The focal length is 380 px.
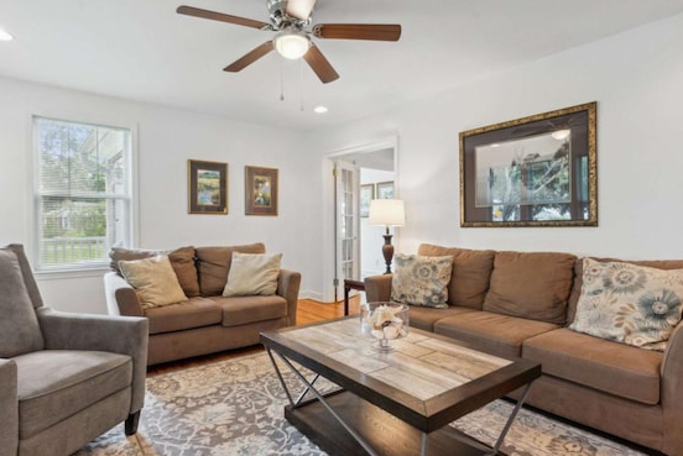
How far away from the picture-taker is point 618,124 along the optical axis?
2731mm

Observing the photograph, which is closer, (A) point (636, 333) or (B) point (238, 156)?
(A) point (636, 333)

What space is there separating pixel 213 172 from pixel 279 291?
195 cm

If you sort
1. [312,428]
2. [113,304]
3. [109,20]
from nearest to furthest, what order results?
[312,428]
[109,20]
[113,304]

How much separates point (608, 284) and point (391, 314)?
1.45m

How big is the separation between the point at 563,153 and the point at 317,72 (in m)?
1.99

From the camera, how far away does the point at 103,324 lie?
1.96 m

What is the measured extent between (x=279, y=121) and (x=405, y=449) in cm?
424

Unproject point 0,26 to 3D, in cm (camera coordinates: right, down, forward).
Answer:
(-228, -135, 249)

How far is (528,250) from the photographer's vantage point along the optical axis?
10.6 ft

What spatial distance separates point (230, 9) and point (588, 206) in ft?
9.31

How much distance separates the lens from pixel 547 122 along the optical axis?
3.06 meters

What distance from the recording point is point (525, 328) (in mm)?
2454

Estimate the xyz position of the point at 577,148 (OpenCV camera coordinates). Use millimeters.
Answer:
(1776, -599, 2908)

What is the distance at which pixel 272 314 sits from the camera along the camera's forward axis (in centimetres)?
339

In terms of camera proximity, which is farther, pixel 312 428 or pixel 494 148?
pixel 494 148

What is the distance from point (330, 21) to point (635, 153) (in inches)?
89.1

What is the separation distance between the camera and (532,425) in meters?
2.11

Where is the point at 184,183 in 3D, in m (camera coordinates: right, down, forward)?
(-1.85, -0.53, 4.45)

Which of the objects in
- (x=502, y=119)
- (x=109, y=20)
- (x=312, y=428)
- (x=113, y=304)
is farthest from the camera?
(x=502, y=119)

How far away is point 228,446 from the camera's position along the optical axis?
189 cm

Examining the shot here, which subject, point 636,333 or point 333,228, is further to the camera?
point 333,228

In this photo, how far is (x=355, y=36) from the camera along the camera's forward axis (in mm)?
2156
